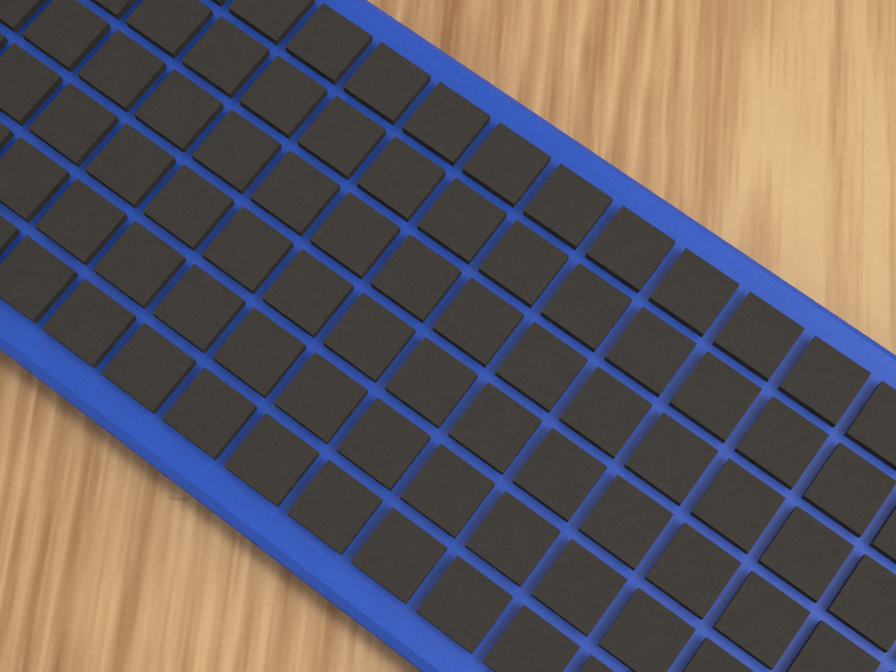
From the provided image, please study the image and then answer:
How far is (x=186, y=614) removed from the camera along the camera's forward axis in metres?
0.36

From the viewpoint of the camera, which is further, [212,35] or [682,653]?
[212,35]

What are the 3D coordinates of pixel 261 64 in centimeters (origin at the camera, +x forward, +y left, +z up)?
(38.4, 4.8, 7.0)

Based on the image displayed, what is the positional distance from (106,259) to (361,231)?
6.3 centimetres

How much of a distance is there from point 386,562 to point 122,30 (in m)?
0.16

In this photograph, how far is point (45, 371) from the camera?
36.0 centimetres

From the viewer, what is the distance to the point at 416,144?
37.8 centimetres

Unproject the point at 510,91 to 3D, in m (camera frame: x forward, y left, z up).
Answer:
(0.398, -0.017, 0.066)

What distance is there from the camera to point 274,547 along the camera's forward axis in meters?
0.35

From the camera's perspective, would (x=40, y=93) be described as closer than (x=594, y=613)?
No

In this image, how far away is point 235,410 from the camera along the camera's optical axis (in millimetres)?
354

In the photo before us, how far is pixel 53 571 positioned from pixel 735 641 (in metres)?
0.16

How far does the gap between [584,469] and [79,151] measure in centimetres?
15.0

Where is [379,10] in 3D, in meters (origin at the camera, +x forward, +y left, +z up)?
(0.390, 0.018, 0.086)

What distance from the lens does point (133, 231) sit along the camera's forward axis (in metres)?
0.37

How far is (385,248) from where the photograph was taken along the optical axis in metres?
0.37

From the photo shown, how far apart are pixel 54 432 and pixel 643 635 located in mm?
153

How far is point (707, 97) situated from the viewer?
1.303 feet

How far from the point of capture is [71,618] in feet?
1.17

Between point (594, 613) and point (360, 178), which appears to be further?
point (360, 178)

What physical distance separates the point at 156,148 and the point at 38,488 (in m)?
0.09
